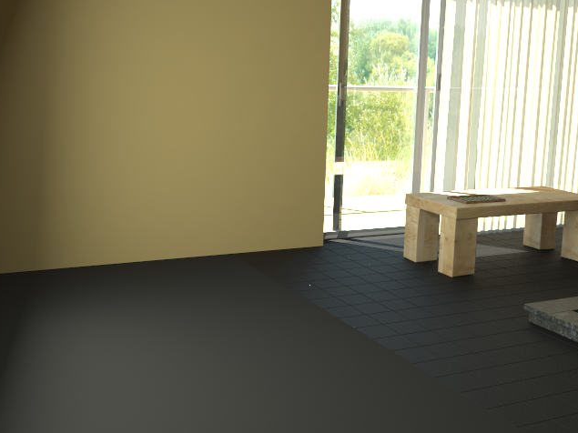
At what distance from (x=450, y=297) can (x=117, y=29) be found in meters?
2.30

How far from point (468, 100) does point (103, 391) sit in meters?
3.51

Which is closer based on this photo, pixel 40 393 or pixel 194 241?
pixel 40 393

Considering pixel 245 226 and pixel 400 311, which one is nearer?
pixel 400 311

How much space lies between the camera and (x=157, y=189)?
4.70 meters

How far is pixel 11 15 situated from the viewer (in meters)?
4.18

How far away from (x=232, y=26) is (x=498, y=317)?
2.25m

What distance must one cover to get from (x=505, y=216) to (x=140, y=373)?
3525 millimetres

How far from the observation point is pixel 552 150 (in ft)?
19.4

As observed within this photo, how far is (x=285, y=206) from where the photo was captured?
5.07 metres

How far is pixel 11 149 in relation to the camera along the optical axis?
4.31 metres

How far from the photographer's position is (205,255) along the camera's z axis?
4.90 metres

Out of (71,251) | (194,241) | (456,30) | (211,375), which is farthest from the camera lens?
(456,30)

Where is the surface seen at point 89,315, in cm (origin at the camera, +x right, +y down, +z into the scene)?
(-91, 45, 375)

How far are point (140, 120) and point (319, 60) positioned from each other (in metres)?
1.19

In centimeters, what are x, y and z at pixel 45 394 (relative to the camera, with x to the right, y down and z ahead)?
(-85, 62, 289)

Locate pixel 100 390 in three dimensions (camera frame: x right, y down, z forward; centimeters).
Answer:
(-67, 62, 293)

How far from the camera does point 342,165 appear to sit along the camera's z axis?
17.7 ft

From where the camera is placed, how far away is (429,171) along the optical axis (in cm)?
574

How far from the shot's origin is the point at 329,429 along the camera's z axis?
104 inches

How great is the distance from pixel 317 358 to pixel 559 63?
3.56 meters

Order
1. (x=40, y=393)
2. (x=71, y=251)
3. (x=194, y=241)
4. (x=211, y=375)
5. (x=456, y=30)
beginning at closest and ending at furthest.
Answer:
(x=40, y=393) < (x=211, y=375) < (x=71, y=251) < (x=194, y=241) < (x=456, y=30)

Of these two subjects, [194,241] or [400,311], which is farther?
[194,241]
